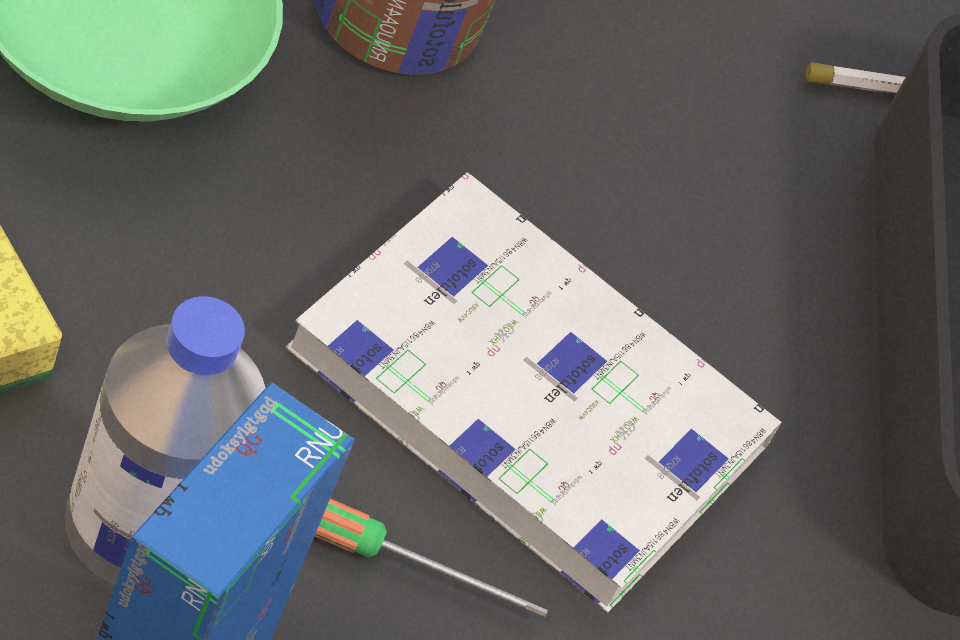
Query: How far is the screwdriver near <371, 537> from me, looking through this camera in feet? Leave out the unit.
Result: 4.7
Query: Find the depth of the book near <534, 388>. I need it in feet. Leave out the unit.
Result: 4.9
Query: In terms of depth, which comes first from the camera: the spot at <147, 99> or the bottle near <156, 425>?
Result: bottle near <156, 425>
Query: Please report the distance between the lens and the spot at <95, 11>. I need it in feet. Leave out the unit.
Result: 5.2
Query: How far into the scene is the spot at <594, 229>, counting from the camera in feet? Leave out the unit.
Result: 5.3
